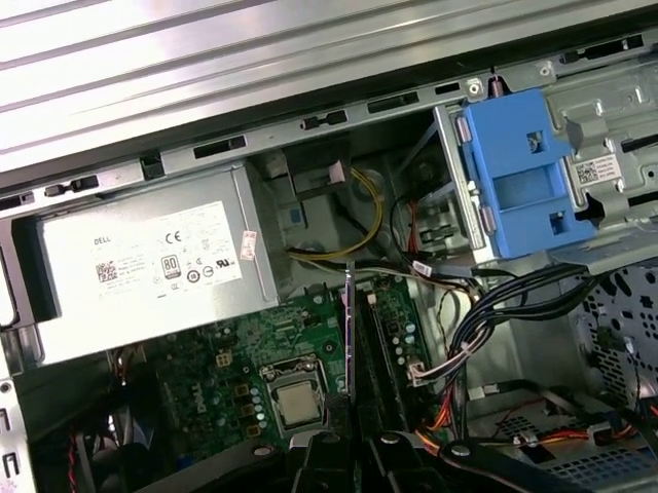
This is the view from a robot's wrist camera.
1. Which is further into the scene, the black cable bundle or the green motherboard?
the green motherboard
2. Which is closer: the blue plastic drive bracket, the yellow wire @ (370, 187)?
the blue plastic drive bracket
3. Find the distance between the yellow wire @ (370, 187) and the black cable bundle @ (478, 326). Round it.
~13 cm
